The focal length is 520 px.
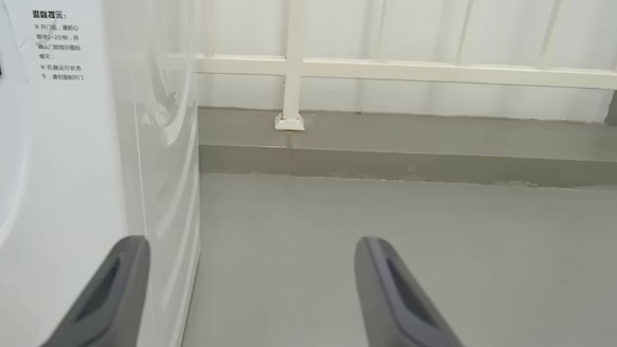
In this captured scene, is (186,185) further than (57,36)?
Yes

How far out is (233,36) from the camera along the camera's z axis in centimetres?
122.8

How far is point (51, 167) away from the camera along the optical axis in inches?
14.10

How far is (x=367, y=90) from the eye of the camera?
4.495 ft

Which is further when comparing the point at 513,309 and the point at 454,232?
the point at 454,232

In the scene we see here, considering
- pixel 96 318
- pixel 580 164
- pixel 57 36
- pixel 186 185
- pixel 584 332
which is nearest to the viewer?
pixel 96 318

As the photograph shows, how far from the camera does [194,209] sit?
78.8 centimetres

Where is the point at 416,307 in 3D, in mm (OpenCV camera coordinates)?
(18, 24, 94)

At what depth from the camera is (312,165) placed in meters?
1.205

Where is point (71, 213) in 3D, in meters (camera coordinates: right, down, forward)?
(-0.181, 0.029, 0.375)

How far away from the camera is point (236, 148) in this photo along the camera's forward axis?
1.173m

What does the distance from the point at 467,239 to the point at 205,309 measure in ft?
1.720

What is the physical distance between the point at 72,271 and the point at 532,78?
1.190 m

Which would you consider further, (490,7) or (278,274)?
(490,7)

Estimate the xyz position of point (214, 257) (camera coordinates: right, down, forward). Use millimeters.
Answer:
(-170, 148, 898)

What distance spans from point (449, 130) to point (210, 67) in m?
0.601

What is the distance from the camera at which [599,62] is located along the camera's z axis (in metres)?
1.395

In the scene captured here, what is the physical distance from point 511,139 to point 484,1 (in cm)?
32.6

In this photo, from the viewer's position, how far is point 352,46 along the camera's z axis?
1.282 metres

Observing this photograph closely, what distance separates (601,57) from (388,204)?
0.694m

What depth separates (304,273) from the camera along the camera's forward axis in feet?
2.911

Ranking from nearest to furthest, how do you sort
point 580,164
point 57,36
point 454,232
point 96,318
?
point 96,318, point 57,36, point 454,232, point 580,164

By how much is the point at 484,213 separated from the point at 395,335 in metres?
1.095
